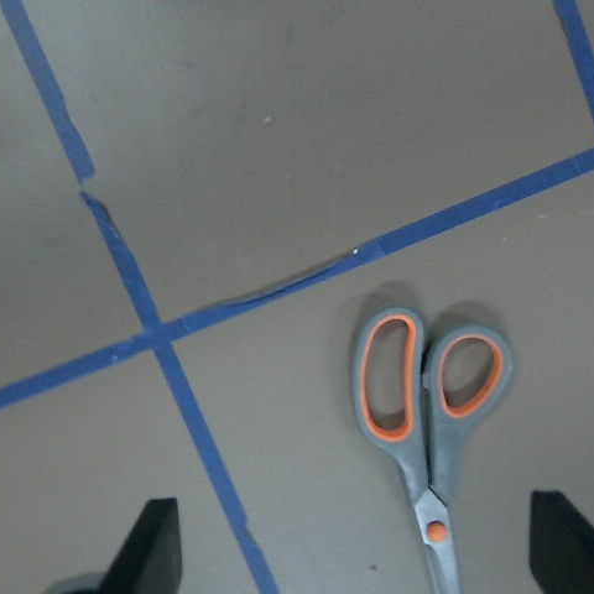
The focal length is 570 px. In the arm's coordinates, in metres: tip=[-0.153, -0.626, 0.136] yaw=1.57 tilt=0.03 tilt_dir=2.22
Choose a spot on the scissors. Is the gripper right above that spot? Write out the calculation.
Scissors: at (425, 444)
Where the gripper would land: (328, 390)
Gap right in the image ≈ 0.047 m
Gap up in the image ≈ -0.028 m
Image right, in the arm's axes = (cos(yaw), sin(yaw)) = (cos(1.57), sin(1.57)) = (0.001, 1.000)
Image up, in the arm's axes = (-sin(yaw), cos(yaw)) = (-1.000, 0.001)
Move = gap right * image right + gap up * image up = 0.047 * (0.001, 1.000) + (-0.028) * (-1.000, 0.001) = (0.028, 0.047) m
Goal = tip + move = (-0.153, -0.626) + (0.028, 0.047) = (-0.125, -0.579) m
Length of the move = sqrt(0.028^2 + 0.047^2) = 0.055 m
Lined up (within 0.02 m)? 0.055 >= 0.02, so no
